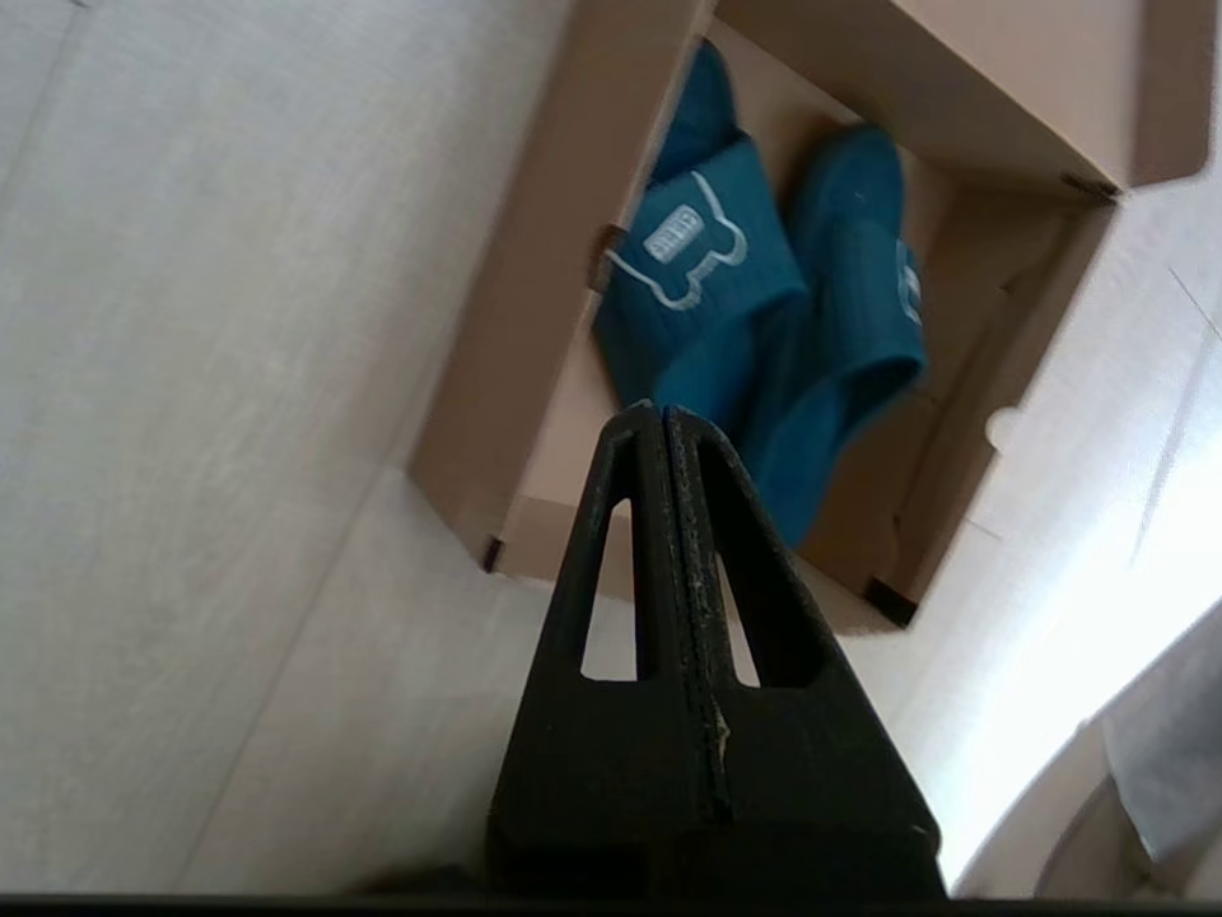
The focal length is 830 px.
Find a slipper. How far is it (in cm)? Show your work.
Pixel: (845, 361)
Edge pixels: (811, 525), (883, 133)
Apparent size = sqrt((883 - 811)^2 + (525 - 133)^2) = 399 px
True size ≈ 24.8 cm
Depth = focal length * true size / apparent size = 830 * 24.8 / 399 = 51.6 cm
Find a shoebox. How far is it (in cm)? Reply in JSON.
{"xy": [1038, 97], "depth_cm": 43.2}
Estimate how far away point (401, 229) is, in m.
0.383
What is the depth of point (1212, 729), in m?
1.173
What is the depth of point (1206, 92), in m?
0.445
